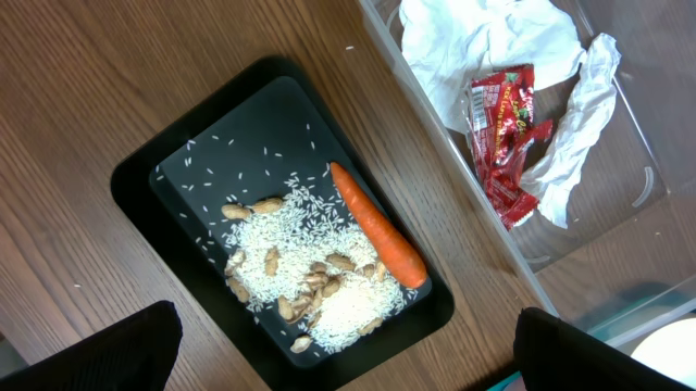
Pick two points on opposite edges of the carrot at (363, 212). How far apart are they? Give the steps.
Real size ≈ 12.8 cm
Opposite edges: (331, 172), (421, 284)
Size in pixels = √((421 - 331)² + (284 - 172)²) = 144 px
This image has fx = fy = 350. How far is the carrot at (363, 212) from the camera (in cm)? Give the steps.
Distance from the camera = focal length · real size / size in pixels = 350 · 12.8 / 144 = 31.1 cm
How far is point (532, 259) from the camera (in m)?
0.34
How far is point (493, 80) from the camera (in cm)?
27.8
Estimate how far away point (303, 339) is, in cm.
35.4
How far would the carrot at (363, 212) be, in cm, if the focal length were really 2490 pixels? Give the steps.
Distance from the camera = focal length · real size / size in pixels = 2490 · 12.8 / 144 = 221.3 cm
